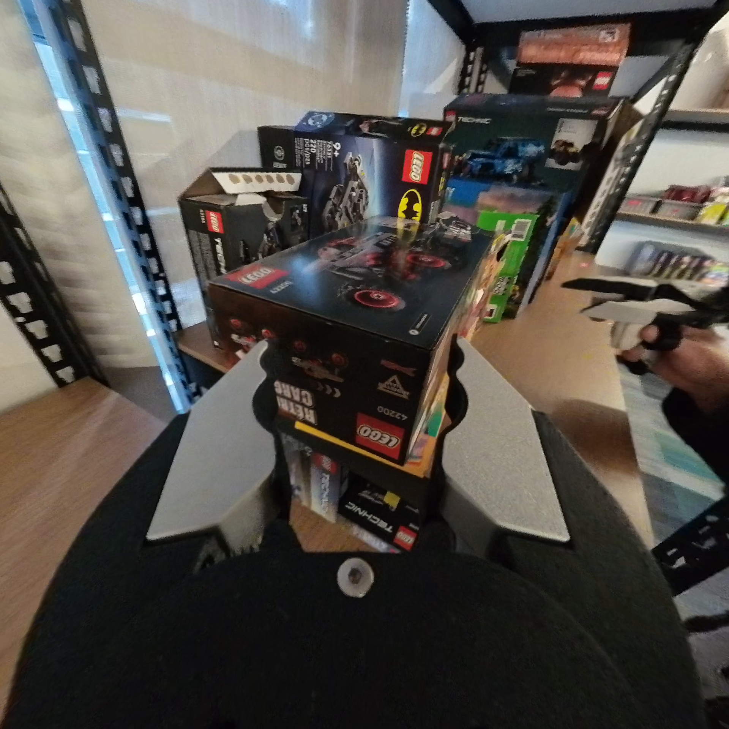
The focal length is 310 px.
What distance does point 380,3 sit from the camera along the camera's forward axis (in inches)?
24.02

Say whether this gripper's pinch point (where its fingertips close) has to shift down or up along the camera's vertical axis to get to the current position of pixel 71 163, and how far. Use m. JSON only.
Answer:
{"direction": "up", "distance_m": 0.187}

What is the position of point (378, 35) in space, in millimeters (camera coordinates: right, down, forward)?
(29, -685, 637)

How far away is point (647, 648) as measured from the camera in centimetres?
4.5

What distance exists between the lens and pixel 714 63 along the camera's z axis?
213.8 cm

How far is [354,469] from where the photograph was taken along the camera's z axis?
0.567 ft

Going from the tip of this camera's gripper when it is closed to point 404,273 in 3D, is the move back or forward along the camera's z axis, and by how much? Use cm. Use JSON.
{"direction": "forward", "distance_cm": 4.0}

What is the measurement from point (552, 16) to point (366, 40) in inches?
26.72

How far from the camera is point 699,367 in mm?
342

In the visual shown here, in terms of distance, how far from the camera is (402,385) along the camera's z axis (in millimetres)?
132

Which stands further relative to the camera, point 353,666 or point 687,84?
point 687,84

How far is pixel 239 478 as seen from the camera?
7.1 cm

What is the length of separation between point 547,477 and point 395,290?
121 millimetres

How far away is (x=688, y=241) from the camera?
262.2 centimetres

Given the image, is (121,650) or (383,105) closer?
(121,650)

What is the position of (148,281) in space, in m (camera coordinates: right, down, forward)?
(-0.273, -0.105, 0.386)

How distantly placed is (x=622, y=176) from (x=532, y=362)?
93.7cm

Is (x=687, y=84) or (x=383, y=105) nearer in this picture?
(x=383, y=105)

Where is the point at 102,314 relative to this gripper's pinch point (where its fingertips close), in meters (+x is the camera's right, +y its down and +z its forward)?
(-0.321, -0.046, 0.222)

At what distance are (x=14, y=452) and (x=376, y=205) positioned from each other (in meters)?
0.442

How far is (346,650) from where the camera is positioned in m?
0.043

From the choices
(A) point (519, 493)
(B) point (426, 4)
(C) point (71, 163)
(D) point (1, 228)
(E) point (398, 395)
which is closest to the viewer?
(A) point (519, 493)

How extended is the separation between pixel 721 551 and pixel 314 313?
0.283 metres

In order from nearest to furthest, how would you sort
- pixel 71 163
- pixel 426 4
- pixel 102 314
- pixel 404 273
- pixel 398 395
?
pixel 398 395
pixel 404 273
pixel 71 163
pixel 102 314
pixel 426 4

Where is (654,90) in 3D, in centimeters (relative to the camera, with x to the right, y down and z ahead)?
(187.8, -177.5, 198.4)

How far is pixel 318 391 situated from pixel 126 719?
12.1 centimetres

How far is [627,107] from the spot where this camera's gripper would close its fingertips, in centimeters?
60.2
